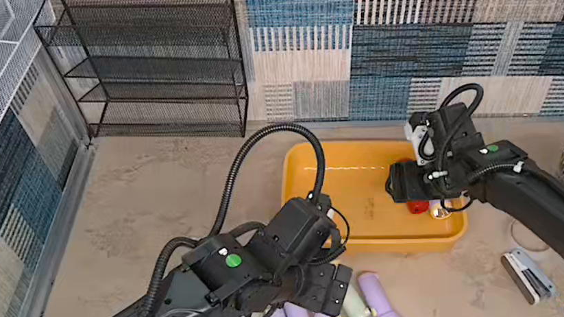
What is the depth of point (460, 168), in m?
0.68
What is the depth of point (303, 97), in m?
1.20
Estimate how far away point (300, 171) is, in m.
1.10
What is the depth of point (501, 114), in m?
1.26
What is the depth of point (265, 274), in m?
0.52
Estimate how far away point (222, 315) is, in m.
0.51
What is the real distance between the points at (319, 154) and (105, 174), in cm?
69.3
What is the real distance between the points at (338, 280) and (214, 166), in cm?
56.3
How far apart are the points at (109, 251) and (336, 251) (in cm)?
60.3
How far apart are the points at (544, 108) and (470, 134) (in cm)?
62.0
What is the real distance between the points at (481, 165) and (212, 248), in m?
0.35
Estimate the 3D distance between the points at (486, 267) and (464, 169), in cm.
39.6
